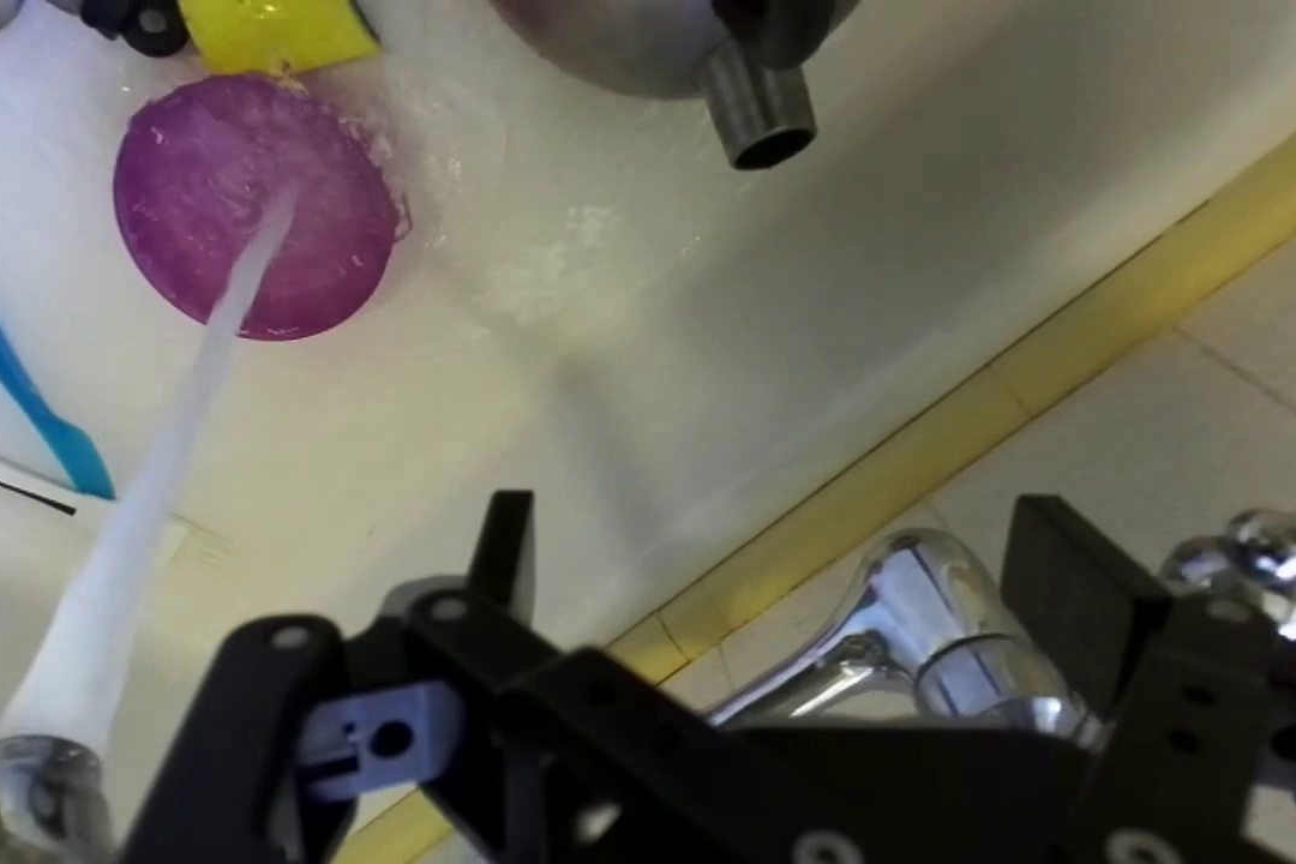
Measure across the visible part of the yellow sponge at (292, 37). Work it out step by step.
True size ≈ 7.7 cm
Opposite edges: (192, 37), (375, 37)
Size in the image = 375 − 192 = 183 px
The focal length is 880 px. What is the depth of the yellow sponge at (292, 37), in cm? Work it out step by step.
Distance = focal length × true size / size in the image = 880 × 7.7 / 183 = 37.0 cm
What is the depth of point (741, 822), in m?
0.072
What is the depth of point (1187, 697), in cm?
9.1
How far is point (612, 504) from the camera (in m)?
0.437
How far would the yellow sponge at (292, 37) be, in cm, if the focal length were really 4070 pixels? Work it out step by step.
Distance = focal length × true size / size in the image = 4070 × 7.7 / 183 = 171.3 cm
